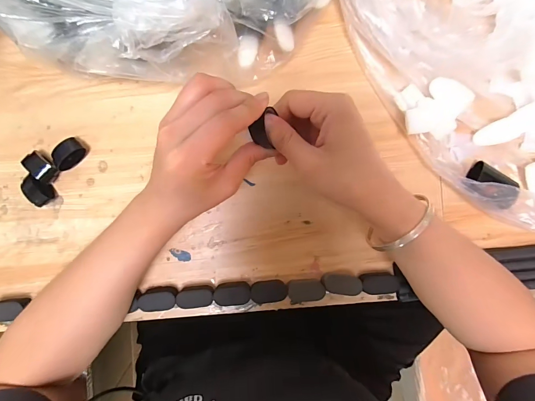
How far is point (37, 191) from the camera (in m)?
0.301
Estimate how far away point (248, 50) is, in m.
0.297
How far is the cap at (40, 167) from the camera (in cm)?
30.8
